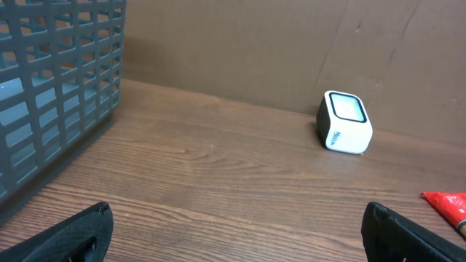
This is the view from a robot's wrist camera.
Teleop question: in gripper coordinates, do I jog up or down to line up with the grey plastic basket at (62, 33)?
Go up.

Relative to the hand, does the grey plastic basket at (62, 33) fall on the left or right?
Should be left.

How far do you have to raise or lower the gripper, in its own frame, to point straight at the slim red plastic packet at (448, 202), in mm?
Move 187 mm down.

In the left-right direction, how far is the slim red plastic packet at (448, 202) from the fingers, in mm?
334 mm right.

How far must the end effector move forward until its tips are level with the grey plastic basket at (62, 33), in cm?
About 17.8 cm, forward only.

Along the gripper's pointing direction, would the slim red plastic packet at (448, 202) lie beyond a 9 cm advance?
yes

